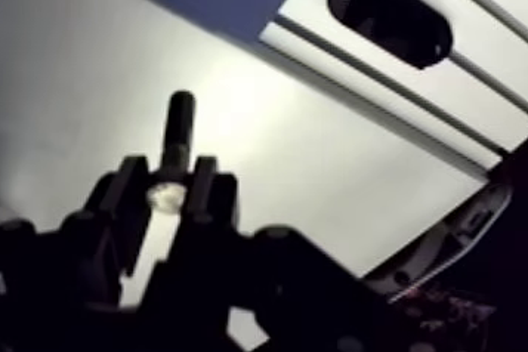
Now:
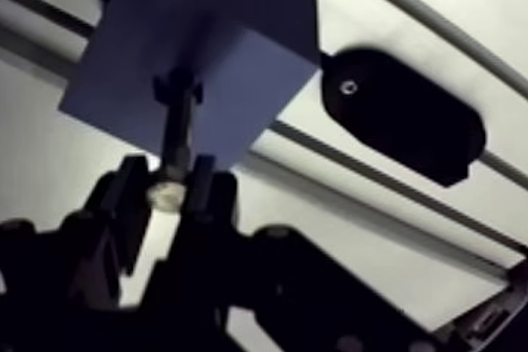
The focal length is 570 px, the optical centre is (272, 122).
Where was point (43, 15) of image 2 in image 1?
out of view
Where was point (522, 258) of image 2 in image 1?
[499, 160]
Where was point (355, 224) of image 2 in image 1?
[357, 113]
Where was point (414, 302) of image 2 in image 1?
[410, 197]
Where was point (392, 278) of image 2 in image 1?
[390, 170]
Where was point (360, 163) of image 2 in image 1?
[359, 63]
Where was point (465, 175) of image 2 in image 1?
[435, 60]
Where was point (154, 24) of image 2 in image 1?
out of view
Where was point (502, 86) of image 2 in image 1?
out of view
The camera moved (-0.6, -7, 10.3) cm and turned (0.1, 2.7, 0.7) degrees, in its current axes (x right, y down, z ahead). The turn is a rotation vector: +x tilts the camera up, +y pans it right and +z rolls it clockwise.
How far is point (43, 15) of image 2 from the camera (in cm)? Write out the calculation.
In image 1: out of view, so can't triangulate
Estimated depth ~ 26.8 cm
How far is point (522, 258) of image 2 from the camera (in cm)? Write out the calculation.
In image 1: (499, 160)
Lens distortion: too large to triangulate
Estimated depth ~ 39.1 cm
